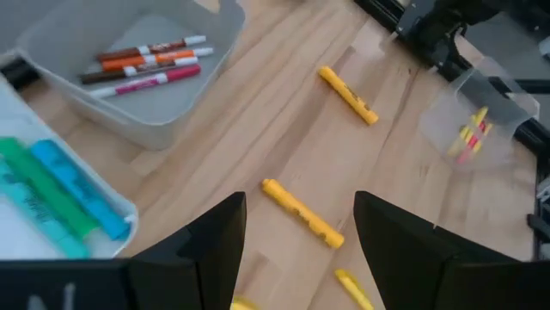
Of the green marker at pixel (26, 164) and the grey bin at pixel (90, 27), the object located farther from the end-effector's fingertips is the grey bin.
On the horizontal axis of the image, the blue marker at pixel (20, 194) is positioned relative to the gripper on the left.
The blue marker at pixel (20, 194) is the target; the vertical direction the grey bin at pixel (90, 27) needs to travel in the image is down.
